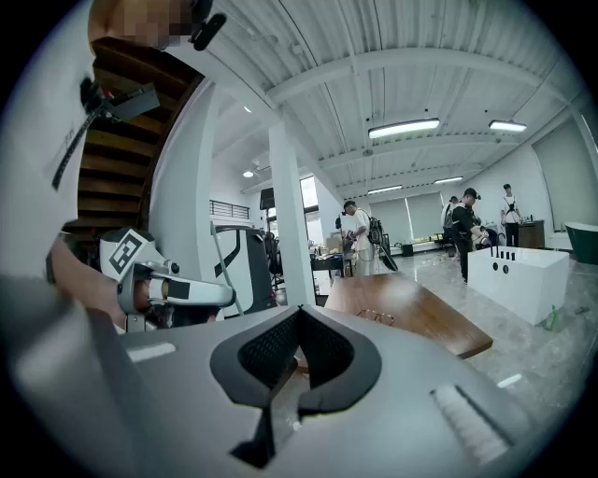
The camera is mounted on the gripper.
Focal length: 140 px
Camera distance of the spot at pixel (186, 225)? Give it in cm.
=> 78.8
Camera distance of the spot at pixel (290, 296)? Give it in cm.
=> 142.7
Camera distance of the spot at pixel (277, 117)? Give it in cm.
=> 141.9
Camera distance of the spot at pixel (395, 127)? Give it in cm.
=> 150.9
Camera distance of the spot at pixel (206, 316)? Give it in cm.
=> 15.3
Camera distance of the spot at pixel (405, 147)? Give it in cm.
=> 216.4
